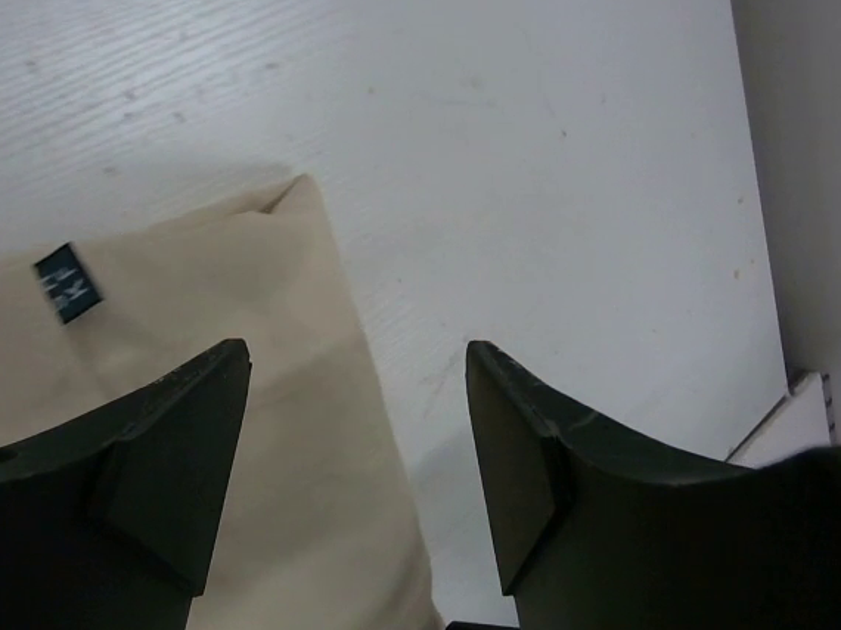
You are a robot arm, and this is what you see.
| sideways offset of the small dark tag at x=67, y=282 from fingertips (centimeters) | left 10 |
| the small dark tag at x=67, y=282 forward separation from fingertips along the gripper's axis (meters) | 0.04 |
